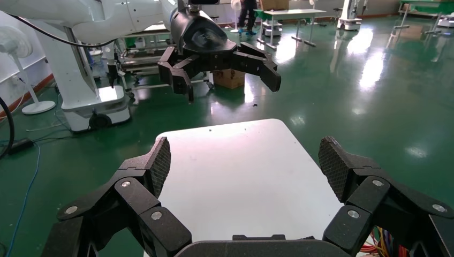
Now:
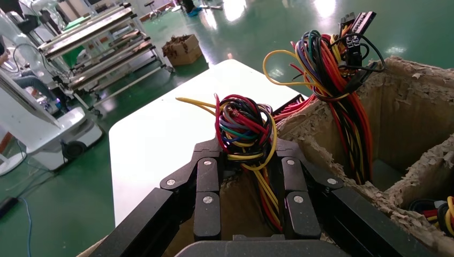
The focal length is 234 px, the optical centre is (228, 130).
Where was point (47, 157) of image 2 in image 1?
[75, 118]
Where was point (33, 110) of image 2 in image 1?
[85, 75]
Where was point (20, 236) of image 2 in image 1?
[23, 179]
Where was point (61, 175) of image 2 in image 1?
[78, 138]
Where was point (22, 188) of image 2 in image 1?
[41, 135]
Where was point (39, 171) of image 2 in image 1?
[61, 126]
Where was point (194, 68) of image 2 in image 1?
[231, 93]
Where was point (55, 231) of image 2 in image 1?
[55, 189]
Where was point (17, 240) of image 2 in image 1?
[20, 181]
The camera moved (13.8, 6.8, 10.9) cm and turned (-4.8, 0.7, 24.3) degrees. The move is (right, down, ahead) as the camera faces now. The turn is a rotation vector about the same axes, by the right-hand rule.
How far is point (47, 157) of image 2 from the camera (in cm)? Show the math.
Same point in image 1: (75, 118)
Lens distortion: small
Corrected for the turn = (75, 118) rotated by (4.8, -0.7, -24.3) degrees = (76, 164)
Disparity in x = 76 − 47 = 29 px
Pixels from centre = 76 − 228 = -152 px
Depth = (focal length × move right − pixels from centre × move ahead) ÷ disparity = (234 × 13.8 − (-152) × 10.9) ÷ 29 = (3229.2 − (-1656.8)) ÷ 29 = 4886 ÷ 29 = 168.5 cm
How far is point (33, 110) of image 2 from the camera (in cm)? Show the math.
Same point in image 1: (85, 75)
Lens distortion: small
Corrected for the turn = (85, 75) rotated by (4.8, -0.7, -24.3) degrees = (65, 120)
Disparity in x = 65 − 33 = 32 px
Pixels from centre = 65 − 228 = -163 px
Depth = (focal length × move right − pixels from centre × move ahead) ÷ disparity = (234 × 13.8 − (-163) × 10.9) ÷ 32 = (3229.2 − (-1776.7)) ÷ 32 = 5005.9 ÷ 32 = 156.4 cm
